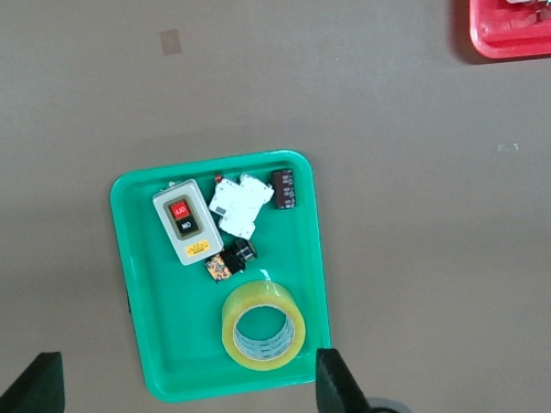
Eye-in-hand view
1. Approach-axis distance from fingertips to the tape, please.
0.401 m along the approach axis.
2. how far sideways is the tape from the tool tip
It comes to 0.063 m right.
